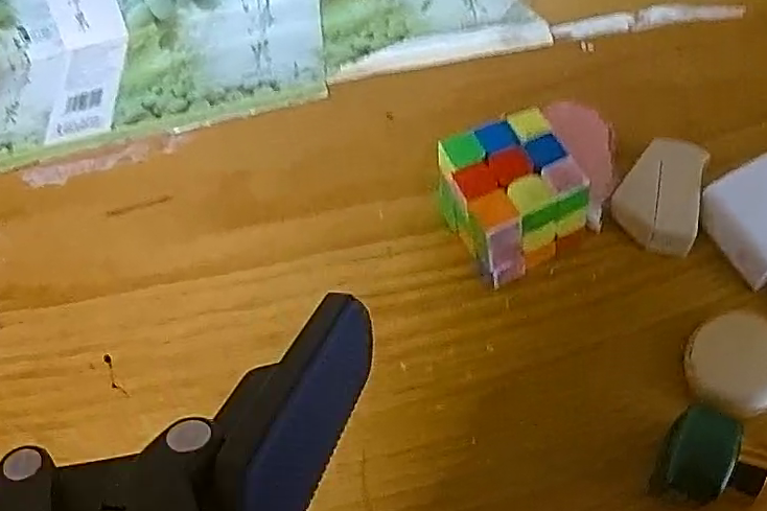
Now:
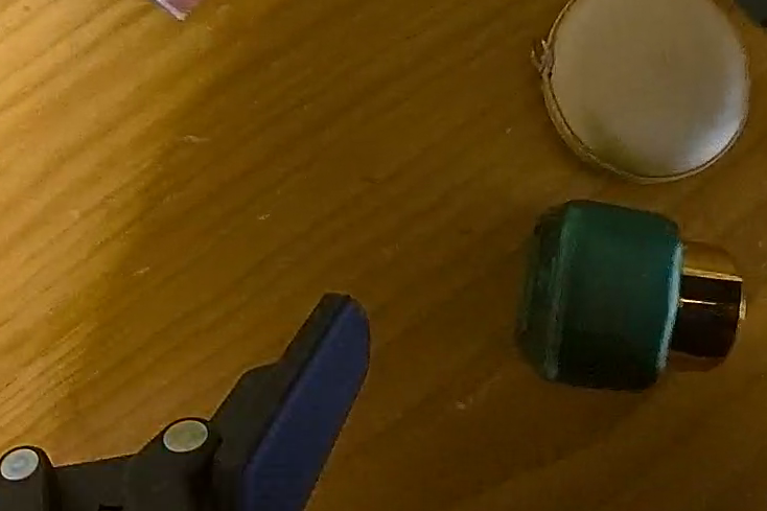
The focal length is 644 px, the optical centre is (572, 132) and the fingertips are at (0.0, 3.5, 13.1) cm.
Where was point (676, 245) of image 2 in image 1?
[738, 433]
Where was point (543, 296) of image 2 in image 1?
[668, 455]
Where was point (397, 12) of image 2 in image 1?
[614, 312]
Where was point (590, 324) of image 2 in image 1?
[688, 463]
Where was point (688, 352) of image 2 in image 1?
[736, 489]
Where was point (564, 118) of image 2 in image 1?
[692, 376]
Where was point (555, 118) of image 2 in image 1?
[688, 376]
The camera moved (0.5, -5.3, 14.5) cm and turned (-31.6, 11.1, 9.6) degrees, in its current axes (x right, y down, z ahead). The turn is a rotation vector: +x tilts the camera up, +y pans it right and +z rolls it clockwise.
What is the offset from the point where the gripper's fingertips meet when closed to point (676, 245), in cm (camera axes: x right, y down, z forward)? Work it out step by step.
Same point in image 1: (738, 433)
Lens distortion: too large to triangulate
Depth ~ 12.7 cm
Right of the camera = (x - centre x) * depth / focal length = (676 - 572) * 12.7 / 644 = 2.1 cm
Down from the camera = (y - centre y) * depth / focal length = (245 - 132) * 12.7 / 644 = 2.2 cm
From the fingertips = (right, down, depth) - fingertips = (2.1, 2.2, 12.7) - (0.0, 3.5, 13.1) = (2.1, -1.3, -0.4) cm
Between the fingers? maybe
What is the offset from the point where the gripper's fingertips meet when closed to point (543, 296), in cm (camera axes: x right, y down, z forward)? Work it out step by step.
Same point in image 1: (668, 455)
Lens distortion: too large to triangulate
Depth ~ 12.2 cm
Right of the camera = (x - centre x) * depth / focal length = (543 - 572) * 12.2 / 644 = -0.5 cm
Down from the camera = (y - centre y) * depth / focal length = (296 - 132) * 12.2 / 644 = 3.1 cm
From the fingertips = (right, down, depth) - fingertips = (-0.5, 3.1, 12.2) - (0.0, 3.5, 13.1) = (-0.5, -0.4, -0.9) cm
Between the fingers? yes
